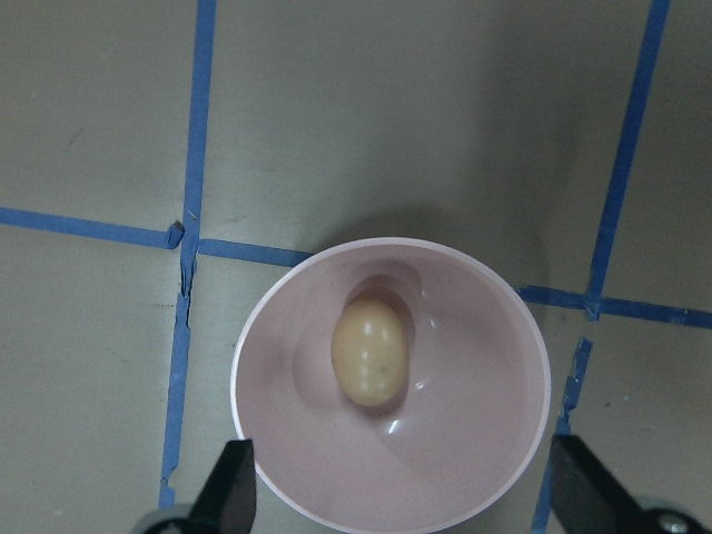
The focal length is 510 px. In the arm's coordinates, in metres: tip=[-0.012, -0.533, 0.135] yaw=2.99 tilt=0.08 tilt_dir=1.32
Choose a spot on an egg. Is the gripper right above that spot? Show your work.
Egg: pixel (369, 344)
Spot straight below the gripper: (384, 340)
Offset right in the image ≈ -0.008 m
Offset up in the image ≈ -0.002 m
Image right, in the arm's axes = (cos(yaw), sin(yaw)) = (cos(2.99), sin(2.99)) = (-0.989, 0.151)
Image up, in the arm's axes = (-sin(yaw), cos(yaw)) = (-0.151, -0.989)
Move = offset right × image right + offset up × image up = -0.008 × (-0.989, 0.151) + (-0.002) × (-0.151, -0.989) = (0.008, 0.001) m
Target = tip + move = (-0.012, -0.533) + (0.008, 0.001) = (-0.004, -0.532) m
Distance to move = √(0.008² + 0.001²) = 0.008 m
Lined up (within 0.02 m)? 0.008 < 0.02, so yes
